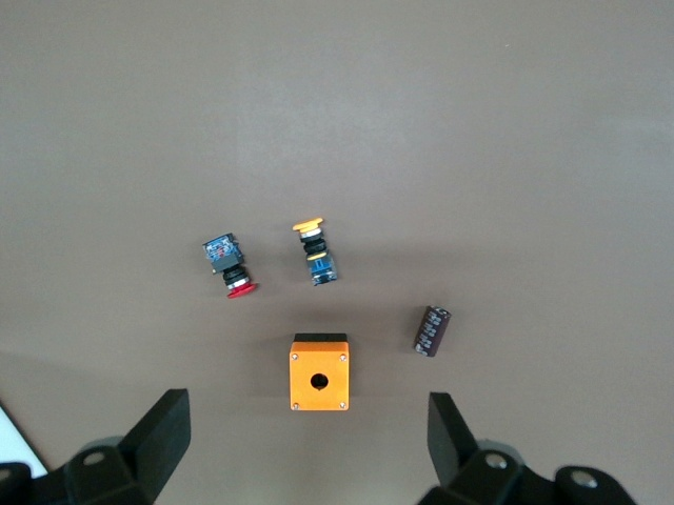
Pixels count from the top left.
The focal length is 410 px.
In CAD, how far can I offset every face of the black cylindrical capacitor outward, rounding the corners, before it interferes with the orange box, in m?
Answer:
0.089
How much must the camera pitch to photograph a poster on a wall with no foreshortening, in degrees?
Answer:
80
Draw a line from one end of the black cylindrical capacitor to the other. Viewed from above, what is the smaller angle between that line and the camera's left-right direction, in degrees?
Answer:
67
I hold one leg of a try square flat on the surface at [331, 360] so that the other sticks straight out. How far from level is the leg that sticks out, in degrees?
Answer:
84
